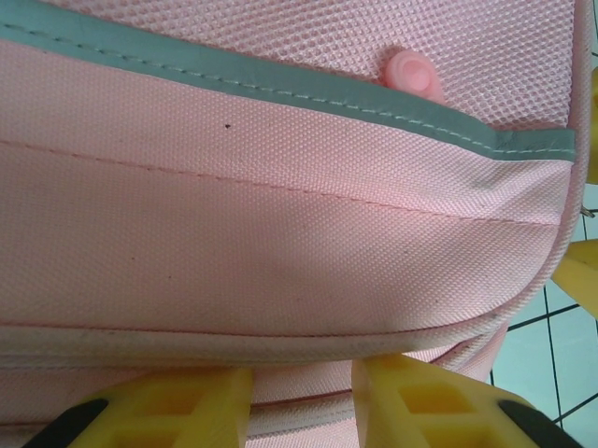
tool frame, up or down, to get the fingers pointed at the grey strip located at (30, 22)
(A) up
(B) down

A

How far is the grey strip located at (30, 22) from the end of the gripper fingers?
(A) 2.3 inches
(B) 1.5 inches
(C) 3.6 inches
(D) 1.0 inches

C

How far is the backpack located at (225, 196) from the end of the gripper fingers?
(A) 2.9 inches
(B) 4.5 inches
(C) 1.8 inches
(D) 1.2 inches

C

